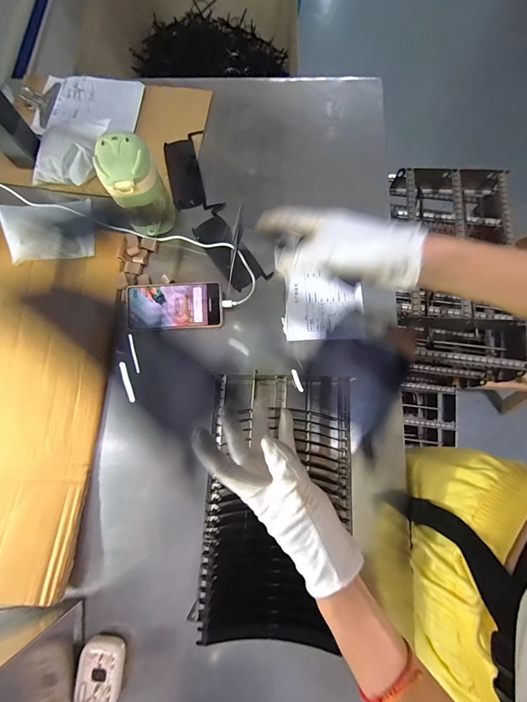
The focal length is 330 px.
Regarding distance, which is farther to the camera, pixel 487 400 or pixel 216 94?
pixel 487 400

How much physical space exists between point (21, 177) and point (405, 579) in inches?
40.40

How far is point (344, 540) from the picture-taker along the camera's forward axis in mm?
245

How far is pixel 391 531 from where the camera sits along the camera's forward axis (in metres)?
0.498

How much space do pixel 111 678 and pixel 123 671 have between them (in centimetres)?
1.5

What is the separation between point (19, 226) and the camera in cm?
54.2

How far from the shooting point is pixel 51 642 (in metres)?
0.434

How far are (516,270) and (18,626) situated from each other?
0.708m

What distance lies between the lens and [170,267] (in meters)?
0.589

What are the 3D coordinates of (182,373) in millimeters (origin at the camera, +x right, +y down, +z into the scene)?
(-167, 46, 673)

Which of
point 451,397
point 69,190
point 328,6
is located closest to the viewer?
point 69,190

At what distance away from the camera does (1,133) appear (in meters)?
0.564

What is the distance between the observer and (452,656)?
12.68 inches

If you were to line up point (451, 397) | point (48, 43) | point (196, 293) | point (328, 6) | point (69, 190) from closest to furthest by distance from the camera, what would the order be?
point (196, 293)
point (69, 190)
point (451, 397)
point (48, 43)
point (328, 6)

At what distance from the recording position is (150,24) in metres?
1.370

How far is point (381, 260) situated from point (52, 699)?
0.652 metres

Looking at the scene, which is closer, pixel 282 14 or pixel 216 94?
pixel 216 94

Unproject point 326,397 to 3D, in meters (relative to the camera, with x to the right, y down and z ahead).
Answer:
(0.097, 0.072, 0.509)

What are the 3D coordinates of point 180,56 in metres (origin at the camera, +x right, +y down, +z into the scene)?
(-0.332, -1.177, 1.308)

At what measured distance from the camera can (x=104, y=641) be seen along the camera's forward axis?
0.427 m

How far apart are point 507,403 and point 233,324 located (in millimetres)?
1175

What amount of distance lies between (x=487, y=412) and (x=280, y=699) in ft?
4.253

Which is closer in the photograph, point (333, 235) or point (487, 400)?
point (333, 235)
